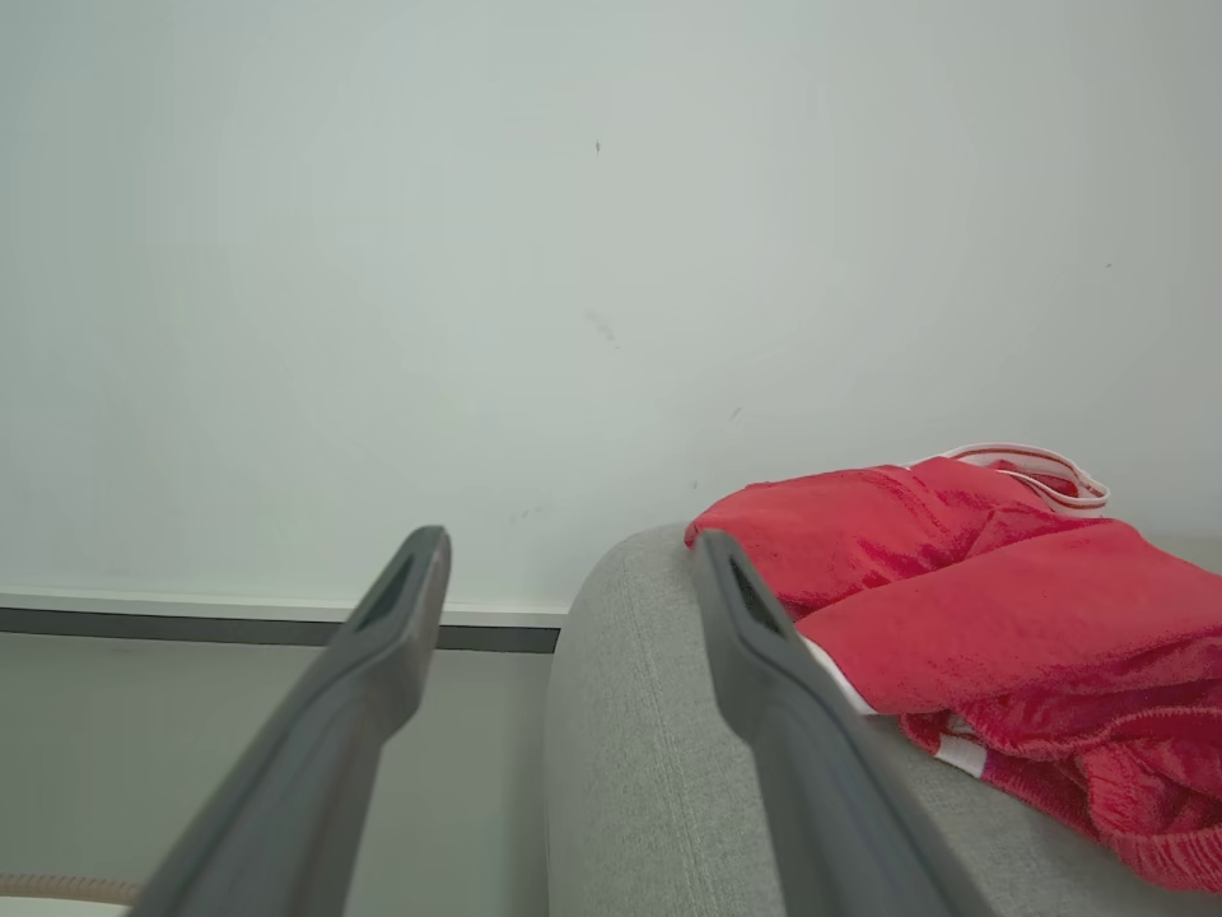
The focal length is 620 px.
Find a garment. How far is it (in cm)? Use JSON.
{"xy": [1138, 692], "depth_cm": 21.7}
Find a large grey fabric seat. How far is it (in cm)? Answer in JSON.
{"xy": [658, 832], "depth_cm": 27.8}
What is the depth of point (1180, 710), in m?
0.202
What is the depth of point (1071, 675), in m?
0.216
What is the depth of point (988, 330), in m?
0.653
